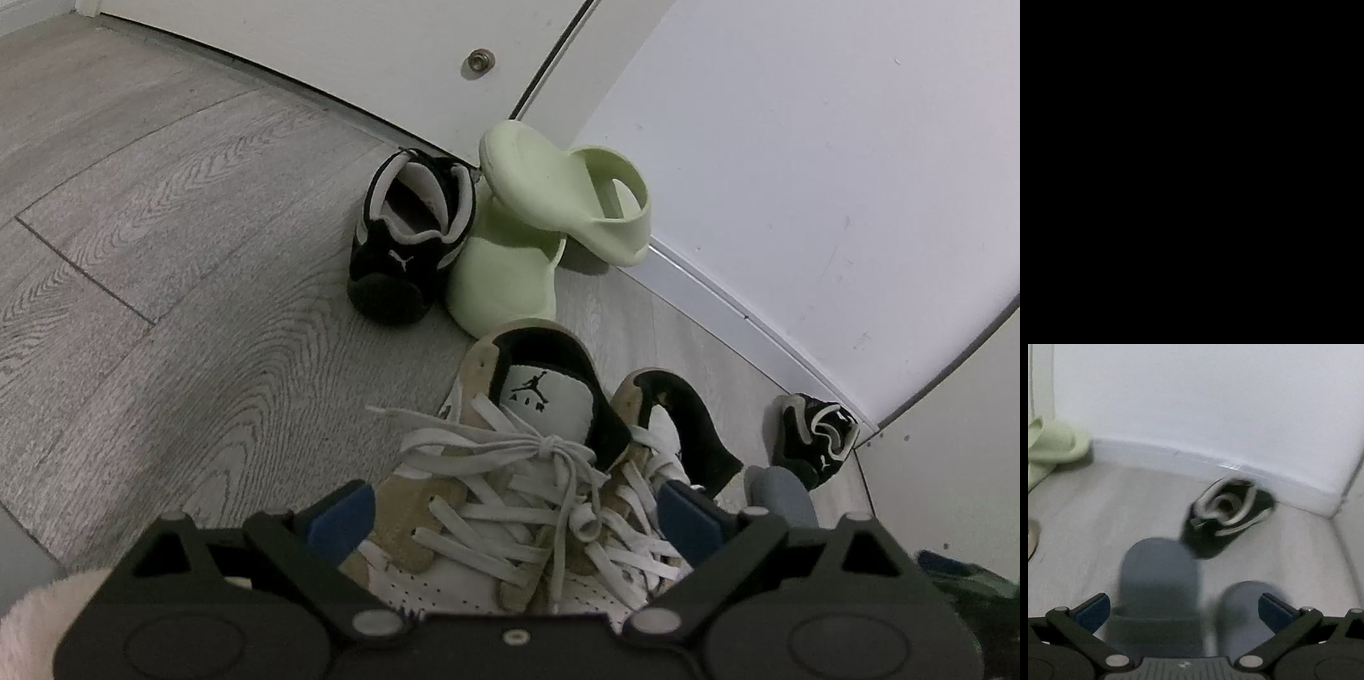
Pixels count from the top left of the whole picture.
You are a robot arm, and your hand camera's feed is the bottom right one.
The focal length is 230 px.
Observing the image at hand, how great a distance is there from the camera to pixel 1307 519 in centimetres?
50.6

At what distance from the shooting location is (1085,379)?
0.40m

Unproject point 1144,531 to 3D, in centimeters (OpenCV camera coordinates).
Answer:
(-8.7, 3.2, 37.5)

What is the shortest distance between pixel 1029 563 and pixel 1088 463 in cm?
32.3

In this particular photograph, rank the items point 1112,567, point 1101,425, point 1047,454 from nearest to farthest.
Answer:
point 1112,567
point 1047,454
point 1101,425

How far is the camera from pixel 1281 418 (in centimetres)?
41.9

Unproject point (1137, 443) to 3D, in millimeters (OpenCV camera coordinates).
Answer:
(-132, -160, 492)

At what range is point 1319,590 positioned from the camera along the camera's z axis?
33.8cm

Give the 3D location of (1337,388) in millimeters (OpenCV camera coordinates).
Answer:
(291, -265, 352)

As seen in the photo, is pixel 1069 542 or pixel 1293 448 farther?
pixel 1293 448

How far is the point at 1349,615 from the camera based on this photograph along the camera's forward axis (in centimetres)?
7.0

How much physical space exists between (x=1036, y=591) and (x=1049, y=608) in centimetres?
3.7

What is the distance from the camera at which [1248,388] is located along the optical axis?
1.291 ft

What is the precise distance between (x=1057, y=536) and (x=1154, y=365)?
37.4 cm

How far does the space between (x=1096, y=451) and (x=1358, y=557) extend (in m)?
0.65

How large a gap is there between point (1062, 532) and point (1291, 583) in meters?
0.40

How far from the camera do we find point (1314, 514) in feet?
1.74

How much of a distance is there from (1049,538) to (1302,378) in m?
0.56

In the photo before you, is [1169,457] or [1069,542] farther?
[1169,457]

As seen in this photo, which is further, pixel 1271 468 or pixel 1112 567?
pixel 1271 468

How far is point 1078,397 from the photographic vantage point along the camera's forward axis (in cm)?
42.8

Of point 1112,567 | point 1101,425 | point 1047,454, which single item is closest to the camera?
point 1112,567

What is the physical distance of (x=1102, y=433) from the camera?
1.587 ft
